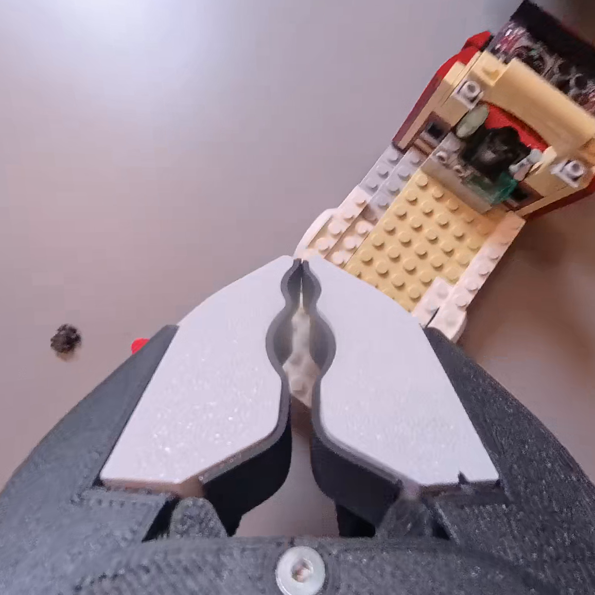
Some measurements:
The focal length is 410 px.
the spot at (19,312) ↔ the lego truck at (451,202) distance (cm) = 18
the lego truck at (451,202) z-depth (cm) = 16
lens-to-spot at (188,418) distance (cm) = 7
